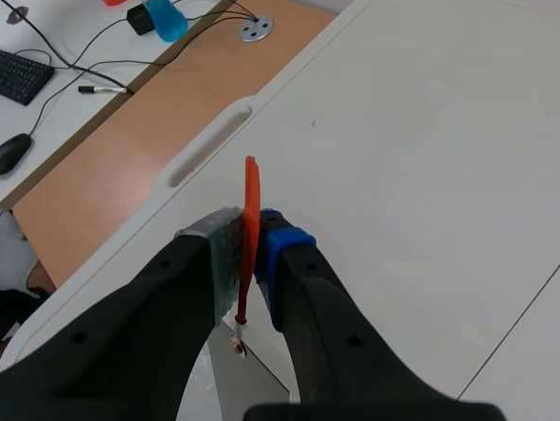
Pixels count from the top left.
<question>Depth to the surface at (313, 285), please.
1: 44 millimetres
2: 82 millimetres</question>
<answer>2</answer>
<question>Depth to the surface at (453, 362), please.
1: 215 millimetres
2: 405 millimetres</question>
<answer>1</answer>
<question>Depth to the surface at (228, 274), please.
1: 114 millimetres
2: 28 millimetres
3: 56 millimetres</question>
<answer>1</answer>
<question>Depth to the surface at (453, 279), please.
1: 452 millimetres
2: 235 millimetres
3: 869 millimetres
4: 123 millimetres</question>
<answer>2</answer>
